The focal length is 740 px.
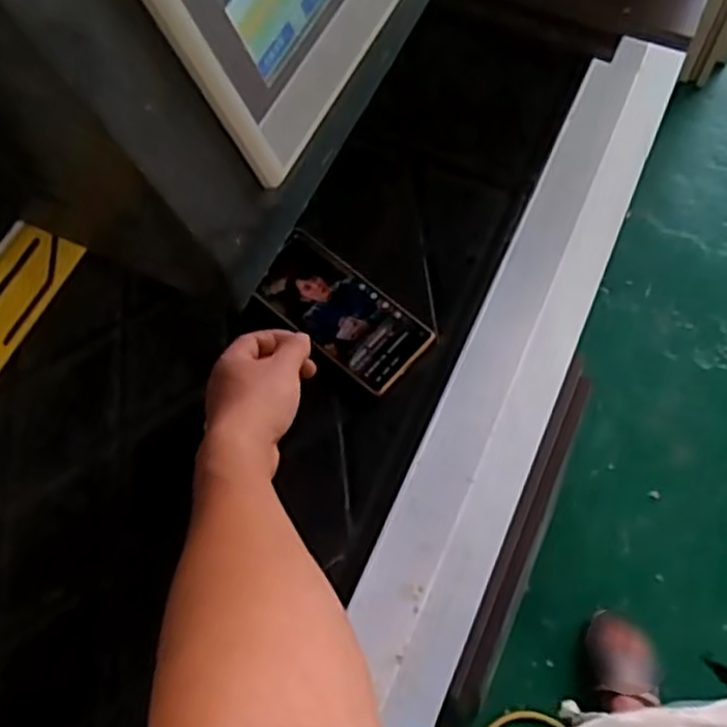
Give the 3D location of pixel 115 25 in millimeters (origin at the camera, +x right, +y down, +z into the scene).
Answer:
(-78, -107, 232)

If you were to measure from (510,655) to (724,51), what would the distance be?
60.39 inches

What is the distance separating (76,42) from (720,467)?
4.744 ft

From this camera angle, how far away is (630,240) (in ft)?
5.333

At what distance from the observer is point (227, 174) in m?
0.284

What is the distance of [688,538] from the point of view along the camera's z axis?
1358mm

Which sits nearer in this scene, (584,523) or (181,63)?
(181,63)

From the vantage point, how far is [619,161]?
95.4cm

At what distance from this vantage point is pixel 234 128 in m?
0.276

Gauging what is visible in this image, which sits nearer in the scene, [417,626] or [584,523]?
[417,626]

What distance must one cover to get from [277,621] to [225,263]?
0.143 metres

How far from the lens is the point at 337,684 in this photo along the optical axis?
28.4 centimetres

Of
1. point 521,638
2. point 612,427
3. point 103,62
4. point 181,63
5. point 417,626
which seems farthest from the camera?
point 612,427

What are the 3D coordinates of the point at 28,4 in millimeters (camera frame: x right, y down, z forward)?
(-95, -102, 209)

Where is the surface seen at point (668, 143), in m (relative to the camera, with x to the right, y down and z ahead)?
(0.725, -0.523, 1.746)

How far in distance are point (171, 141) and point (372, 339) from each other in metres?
0.371

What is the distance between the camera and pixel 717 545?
1.349m

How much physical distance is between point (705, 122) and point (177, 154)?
1.853m

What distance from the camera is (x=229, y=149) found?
28.2 cm

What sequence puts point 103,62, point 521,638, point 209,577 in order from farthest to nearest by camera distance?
point 521,638, point 209,577, point 103,62

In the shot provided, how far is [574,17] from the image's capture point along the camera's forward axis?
703 millimetres

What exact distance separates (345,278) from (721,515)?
3.499 feet
